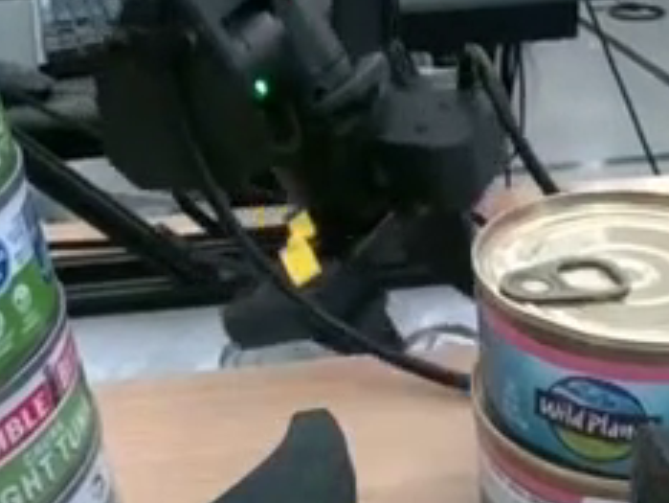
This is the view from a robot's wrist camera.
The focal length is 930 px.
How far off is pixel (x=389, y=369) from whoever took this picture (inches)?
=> 13.5 inches
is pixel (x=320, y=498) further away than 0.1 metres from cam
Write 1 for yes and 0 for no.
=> 0
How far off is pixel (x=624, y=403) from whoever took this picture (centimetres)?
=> 20.6 centimetres
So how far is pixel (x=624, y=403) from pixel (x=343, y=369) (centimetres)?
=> 15.5 centimetres
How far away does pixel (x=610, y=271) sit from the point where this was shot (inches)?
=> 9.1 inches
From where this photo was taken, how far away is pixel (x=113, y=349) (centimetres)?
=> 65.8 centimetres
